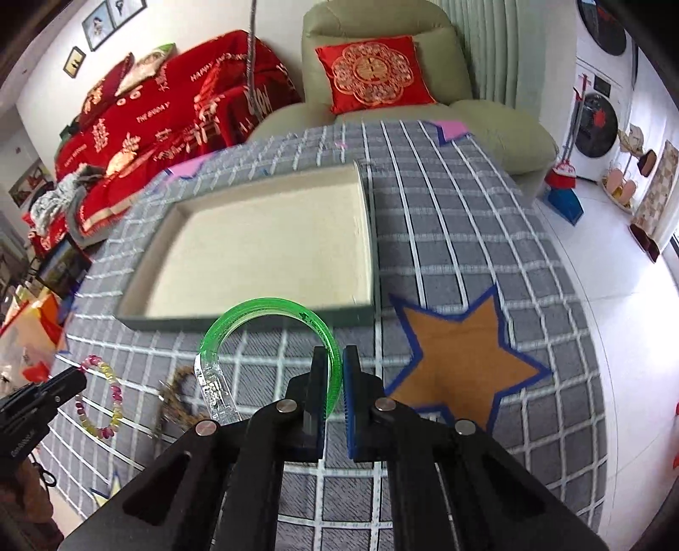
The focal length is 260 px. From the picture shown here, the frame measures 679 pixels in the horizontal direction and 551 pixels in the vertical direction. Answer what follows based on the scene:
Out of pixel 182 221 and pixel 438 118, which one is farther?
pixel 438 118

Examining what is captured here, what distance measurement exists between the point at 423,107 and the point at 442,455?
1028mm

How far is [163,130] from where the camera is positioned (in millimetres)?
1181

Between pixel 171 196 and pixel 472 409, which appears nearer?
pixel 472 409

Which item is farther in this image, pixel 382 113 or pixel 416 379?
pixel 382 113

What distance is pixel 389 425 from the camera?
0.218ft

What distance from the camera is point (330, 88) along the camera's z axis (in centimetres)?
82.2

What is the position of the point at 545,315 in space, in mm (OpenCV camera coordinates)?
(200, 25, 184)

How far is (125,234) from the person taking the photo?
0.394m

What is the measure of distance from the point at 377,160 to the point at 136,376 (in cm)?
43.3

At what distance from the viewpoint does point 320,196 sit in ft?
1.064

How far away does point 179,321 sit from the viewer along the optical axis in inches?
8.51

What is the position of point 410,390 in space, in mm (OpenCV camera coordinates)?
(58, 75, 178)

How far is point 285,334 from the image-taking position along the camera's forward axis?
221 millimetres

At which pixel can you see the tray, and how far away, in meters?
[255,237], 0.297 meters

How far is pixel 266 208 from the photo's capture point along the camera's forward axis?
328 mm

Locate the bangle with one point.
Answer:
(263,309)

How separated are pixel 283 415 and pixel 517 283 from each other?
246mm

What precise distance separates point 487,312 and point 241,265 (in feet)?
0.824
